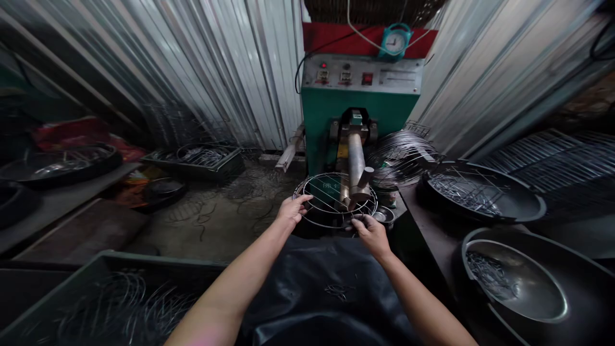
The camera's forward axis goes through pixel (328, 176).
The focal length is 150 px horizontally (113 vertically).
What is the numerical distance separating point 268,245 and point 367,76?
24.50 inches

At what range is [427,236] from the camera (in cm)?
57.3

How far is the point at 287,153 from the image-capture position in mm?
478

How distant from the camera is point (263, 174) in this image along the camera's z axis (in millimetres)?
1459

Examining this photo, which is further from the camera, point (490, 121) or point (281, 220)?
point (490, 121)

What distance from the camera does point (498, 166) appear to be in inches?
41.85

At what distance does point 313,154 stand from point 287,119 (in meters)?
0.732

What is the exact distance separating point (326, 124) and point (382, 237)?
0.479 m

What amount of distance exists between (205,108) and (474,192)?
183.3cm

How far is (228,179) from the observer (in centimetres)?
131.5

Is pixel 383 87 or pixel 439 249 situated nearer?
pixel 383 87

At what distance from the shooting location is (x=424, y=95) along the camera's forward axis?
1001 mm

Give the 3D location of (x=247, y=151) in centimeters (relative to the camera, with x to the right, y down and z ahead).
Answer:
(-69.4, -27.9, 130.4)

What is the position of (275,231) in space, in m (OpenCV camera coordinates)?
(-0.115, 0.159, 0.326)

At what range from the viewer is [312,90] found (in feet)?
1.480

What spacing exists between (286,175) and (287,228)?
1.041 m

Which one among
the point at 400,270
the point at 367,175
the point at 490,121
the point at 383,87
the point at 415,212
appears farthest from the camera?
the point at 490,121

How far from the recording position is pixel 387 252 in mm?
313

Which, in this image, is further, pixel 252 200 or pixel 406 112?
pixel 252 200

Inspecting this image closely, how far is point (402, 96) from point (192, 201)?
1.666m

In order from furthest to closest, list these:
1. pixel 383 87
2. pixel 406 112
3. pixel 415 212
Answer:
pixel 415 212 > pixel 406 112 > pixel 383 87

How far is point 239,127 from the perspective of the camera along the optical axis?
4.230ft

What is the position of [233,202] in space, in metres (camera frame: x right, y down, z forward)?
(-0.788, 0.288, 1.253)
